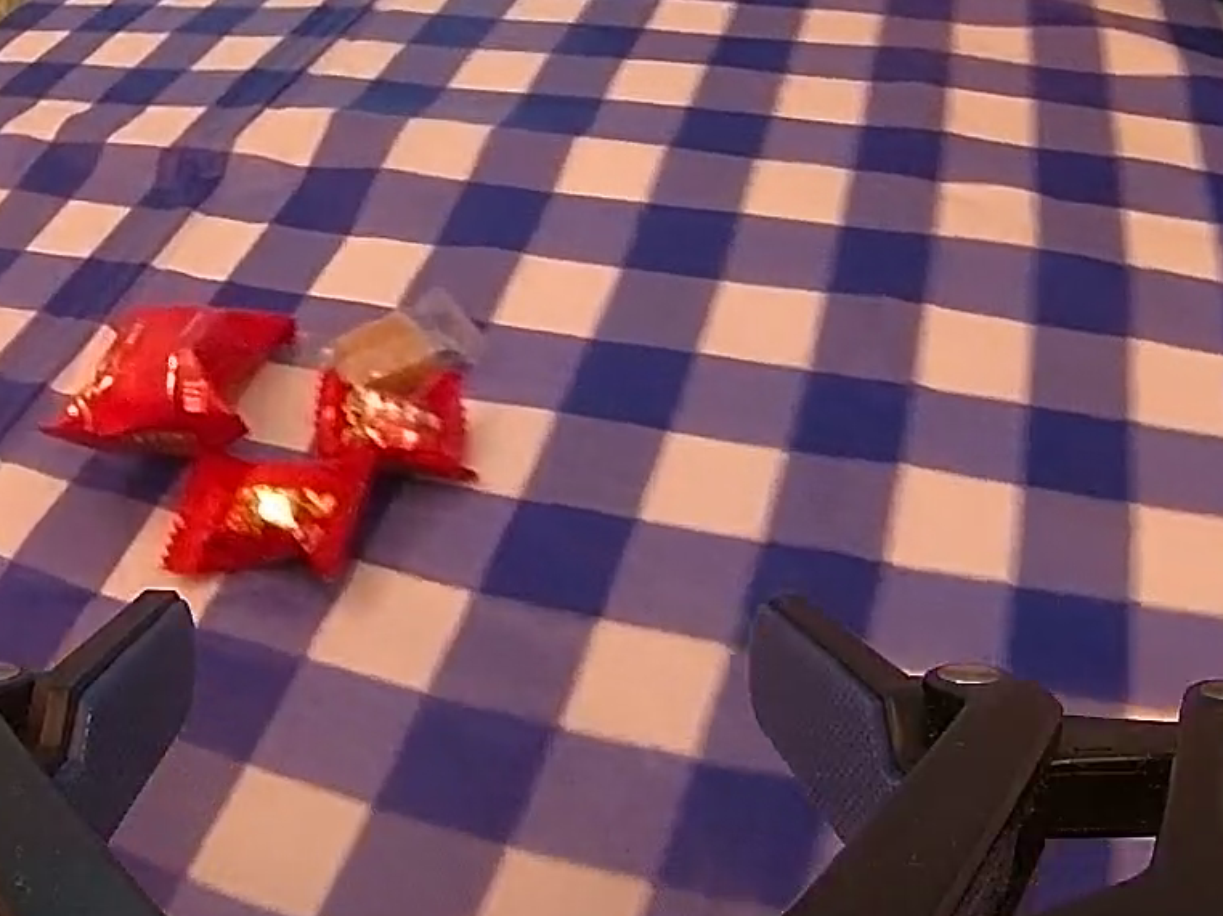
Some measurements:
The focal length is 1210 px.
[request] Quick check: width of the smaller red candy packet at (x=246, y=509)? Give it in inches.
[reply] 0.9 inches
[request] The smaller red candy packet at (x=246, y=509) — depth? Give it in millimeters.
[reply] 261 millimeters
